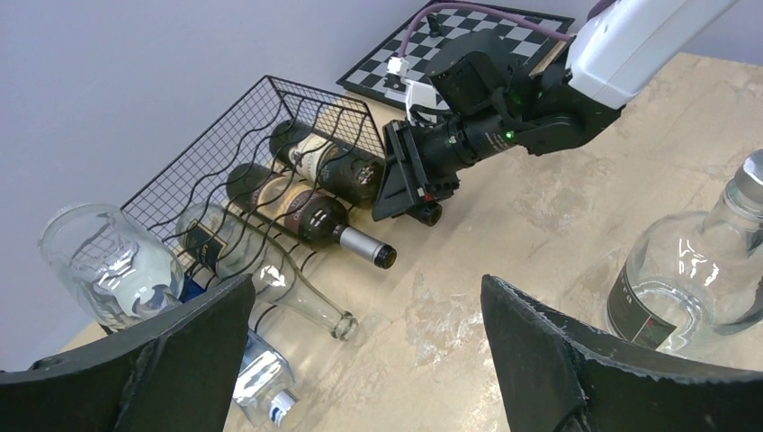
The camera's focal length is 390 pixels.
Which way to the wine bottle at (x=351, y=173) from the tool tip, left or right? Answer: Left
Along the direction of approach, how far does the wine bottle at (x=351, y=173) lie ahead of the tips? Use centimetres. Answer: 30.0 cm
